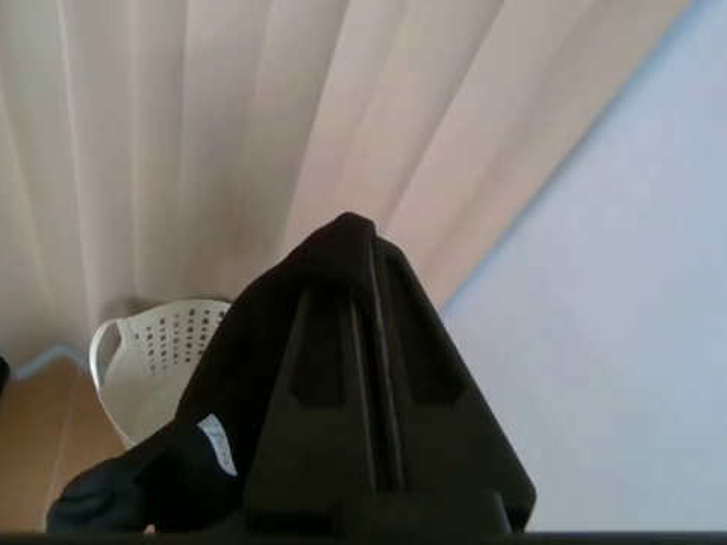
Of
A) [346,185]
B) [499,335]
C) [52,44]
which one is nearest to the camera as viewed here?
[52,44]

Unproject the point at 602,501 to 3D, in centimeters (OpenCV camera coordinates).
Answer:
(33.3, 32.2, 71.9)

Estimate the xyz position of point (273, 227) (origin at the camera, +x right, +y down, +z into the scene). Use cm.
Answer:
(-16.6, -8.3, 90.7)

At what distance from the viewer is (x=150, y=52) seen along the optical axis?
621 millimetres

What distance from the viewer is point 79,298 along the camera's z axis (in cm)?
98.1

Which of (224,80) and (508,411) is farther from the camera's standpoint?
(508,411)

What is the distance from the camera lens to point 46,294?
3.455 feet

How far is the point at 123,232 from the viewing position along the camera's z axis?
0.88 m

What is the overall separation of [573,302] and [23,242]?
100.5 centimetres

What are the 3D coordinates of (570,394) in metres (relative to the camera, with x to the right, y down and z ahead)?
(0.319, 0.189, 0.794)

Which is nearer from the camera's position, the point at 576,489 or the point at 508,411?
the point at 576,489

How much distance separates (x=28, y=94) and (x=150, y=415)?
0.81 meters

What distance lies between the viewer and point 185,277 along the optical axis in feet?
3.31

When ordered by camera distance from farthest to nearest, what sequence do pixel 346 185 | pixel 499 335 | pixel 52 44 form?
pixel 499 335 → pixel 346 185 → pixel 52 44

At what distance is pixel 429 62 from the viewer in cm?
67.0

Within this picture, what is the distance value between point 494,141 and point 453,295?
0.41 meters

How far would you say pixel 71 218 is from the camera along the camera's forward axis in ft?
2.62

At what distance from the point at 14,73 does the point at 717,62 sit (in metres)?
0.90

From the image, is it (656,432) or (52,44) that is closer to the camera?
(52,44)

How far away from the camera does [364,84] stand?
683 mm

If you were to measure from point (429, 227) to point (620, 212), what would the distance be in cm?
32.0

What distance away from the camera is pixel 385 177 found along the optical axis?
2.713 ft

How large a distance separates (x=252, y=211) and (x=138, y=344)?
0.43 meters
